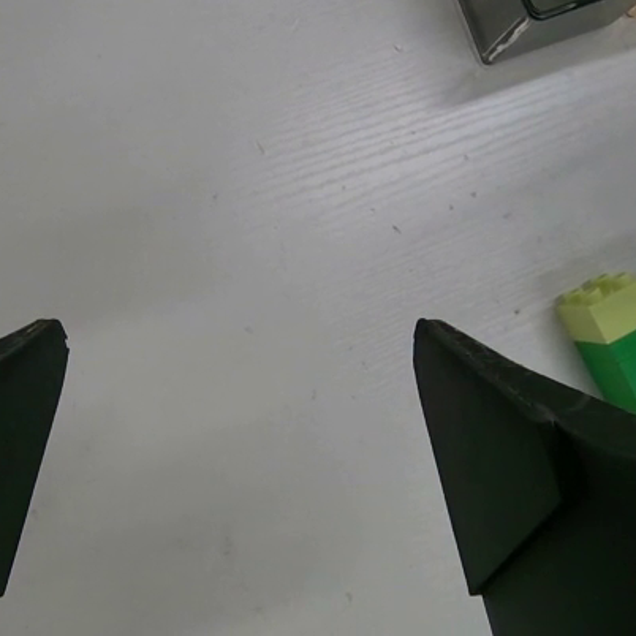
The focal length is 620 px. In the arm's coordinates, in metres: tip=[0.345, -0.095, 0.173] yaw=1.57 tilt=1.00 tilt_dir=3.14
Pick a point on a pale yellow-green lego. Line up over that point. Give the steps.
Pale yellow-green lego: pixel (614, 304)
Spot straight below the gripper: (249, 334)
Error right in the picture ≈ 0.167 m
Error up in the picture ≈ 0.011 m
Picture right, in the arm's axes = (cos(yaw), sin(yaw)) = (cos(1.57), sin(1.57)) = (0.001, 1.000)
Picture up, in the arm's axes = (-sin(yaw), cos(yaw)) = (-1.000, 0.001)
Move = error right · picture right + error up · picture up = 0.167 · (0.001, 1.000) + 0.011 · (-1.000, 0.001) = (-0.011, 0.167) m
New position = tip + move = (0.345, -0.095) + (-0.011, 0.167) = (0.334, 0.072) m
Length of the move = √((-0.011)² + 0.167²) = 0.167 m
Lined up before the move (within 0.02 m)? 0.167 ≥ 0.02, so no
